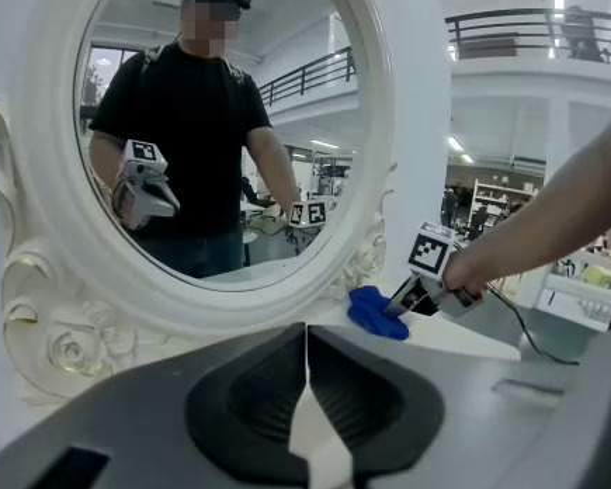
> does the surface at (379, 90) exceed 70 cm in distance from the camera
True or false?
False
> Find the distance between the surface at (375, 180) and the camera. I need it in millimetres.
409 mm
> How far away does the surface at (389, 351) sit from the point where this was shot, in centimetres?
7.7 cm
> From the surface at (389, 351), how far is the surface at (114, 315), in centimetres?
25.2 cm
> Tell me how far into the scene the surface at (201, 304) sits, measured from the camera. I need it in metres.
0.230 m
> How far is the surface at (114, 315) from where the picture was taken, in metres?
0.173 m
